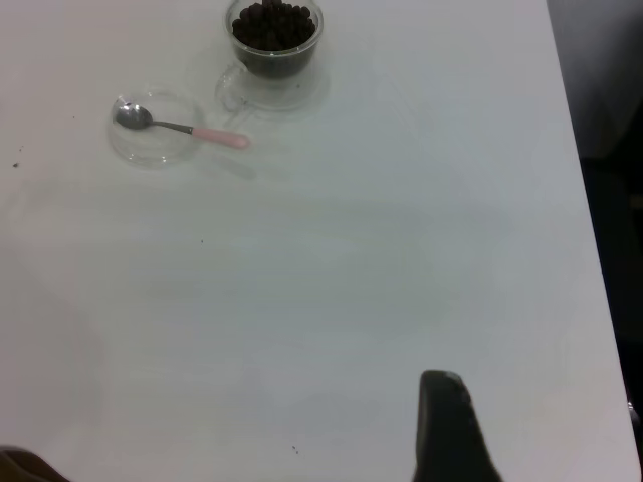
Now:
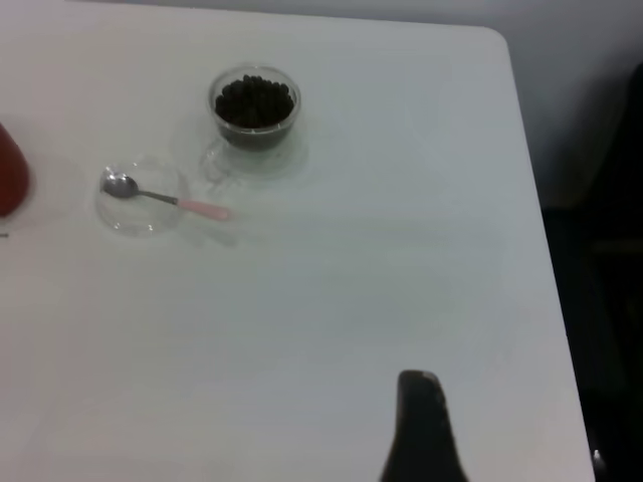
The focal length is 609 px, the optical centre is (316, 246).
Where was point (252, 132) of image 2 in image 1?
[271, 54]
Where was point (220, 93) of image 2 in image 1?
[237, 17]
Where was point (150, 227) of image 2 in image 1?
[164, 159]
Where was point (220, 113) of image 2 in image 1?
[237, 37]
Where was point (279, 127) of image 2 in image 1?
[300, 50]
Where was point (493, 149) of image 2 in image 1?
[526, 80]
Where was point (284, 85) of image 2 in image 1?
[306, 8]
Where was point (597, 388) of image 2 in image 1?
[627, 336]
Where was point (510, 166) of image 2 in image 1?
[544, 98]
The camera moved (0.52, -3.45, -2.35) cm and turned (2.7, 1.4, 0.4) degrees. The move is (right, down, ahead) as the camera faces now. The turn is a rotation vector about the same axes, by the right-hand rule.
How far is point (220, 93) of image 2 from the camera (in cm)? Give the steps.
Match in image 1: (237, 17)
Lens distortion: small
Without the rotation = (237, 17) rotated by (-2.7, -1.4, -0.4) degrees = (222, 49)
Disparity in y = 49 - 93 = -44 px
Pixels from centre = 49 - 246 = -197 px
Depth = (focal length * move down - pixels from centre * move ahead) / disparity = (609 * (-3.45) - (-197) * (-2.35)) / (-44) = (-2101.05 - 462.95) / (-44) = -2564 / (-44) = 58.3 cm
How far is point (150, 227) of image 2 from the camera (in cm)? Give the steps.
Match in image 1: (164, 159)
Lens distortion: small
Without the rotation = (164, 159) rotated by (-2.7, -1.4, -0.4) degrees = (148, 189)
Disparity in y = 189 - 227 = -38 px
Pixels from centre = 189 - 246 = -57 px
Depth = (focal length * move down - pixels from centre * move ahead) / disparity = (609 * (-3.45) - (-57) * (-2.35)) / (-38) = (-2101.05 - 133.95) / (-38) = -2235 / (-38) = 58.8 cm
